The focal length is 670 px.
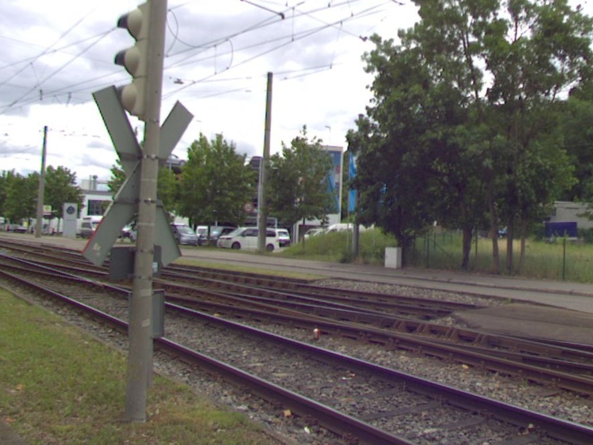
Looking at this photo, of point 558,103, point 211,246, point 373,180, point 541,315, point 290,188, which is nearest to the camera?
point 541,315

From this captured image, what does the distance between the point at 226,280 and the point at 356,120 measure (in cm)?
1154

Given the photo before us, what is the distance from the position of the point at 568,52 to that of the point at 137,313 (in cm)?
1933

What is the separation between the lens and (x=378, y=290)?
17624 mm

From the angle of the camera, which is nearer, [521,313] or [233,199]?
[521,313]

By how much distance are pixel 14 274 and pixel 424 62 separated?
695 inches

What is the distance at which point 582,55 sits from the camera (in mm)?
24546

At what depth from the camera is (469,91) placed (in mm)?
29123

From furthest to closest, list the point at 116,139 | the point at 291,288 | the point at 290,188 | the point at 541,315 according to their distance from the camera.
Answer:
the point at 290,188
the point at 291,288
the point at 541,315
the point at 116,139

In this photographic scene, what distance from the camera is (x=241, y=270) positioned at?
74.7 feet

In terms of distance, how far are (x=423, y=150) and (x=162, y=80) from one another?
23.9m

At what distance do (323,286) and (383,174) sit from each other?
1305 cm

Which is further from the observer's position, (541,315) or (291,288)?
(291,288)

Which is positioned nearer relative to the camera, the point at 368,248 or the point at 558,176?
the point at 558,176

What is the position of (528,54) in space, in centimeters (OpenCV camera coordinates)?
(901, -630, 2489)

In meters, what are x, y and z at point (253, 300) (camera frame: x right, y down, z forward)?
(-0.88, 1.62, 14.66)

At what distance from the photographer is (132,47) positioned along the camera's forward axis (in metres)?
5.00

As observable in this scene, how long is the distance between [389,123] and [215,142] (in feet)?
80.6

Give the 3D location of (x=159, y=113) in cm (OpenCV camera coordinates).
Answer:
(-96, -76, 491)

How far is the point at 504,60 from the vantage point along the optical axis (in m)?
24.9

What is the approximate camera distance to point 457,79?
28.7 metres

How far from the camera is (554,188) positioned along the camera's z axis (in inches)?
1031

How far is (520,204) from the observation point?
27317 mm
